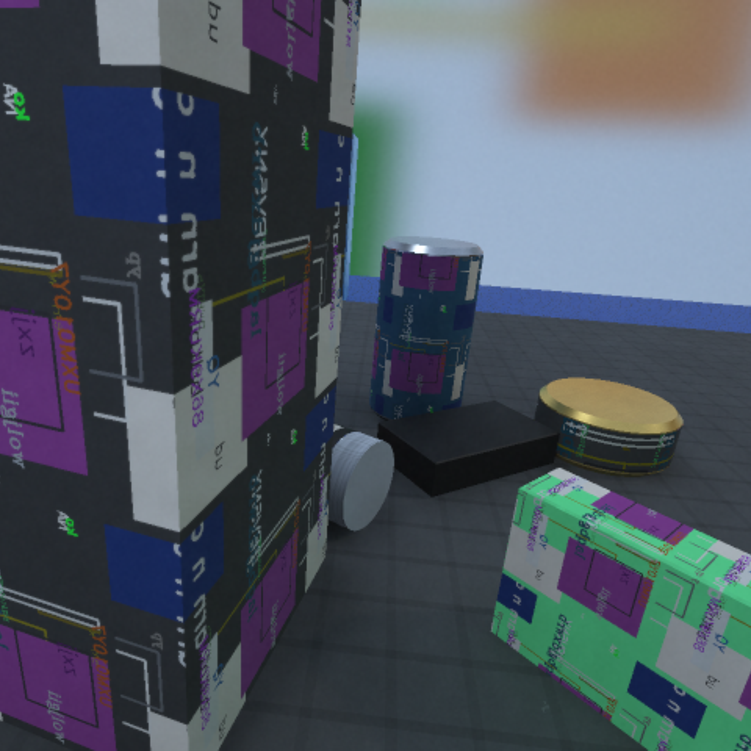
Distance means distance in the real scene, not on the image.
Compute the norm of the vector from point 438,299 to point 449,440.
89 millimetres.
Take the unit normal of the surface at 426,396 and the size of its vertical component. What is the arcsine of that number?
0 deg.
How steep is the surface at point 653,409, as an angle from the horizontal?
0 deg.
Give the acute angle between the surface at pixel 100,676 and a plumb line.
0 deg.
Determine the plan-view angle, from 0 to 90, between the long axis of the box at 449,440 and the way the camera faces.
55 deg.
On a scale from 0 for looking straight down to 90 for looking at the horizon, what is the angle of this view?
70 deg.
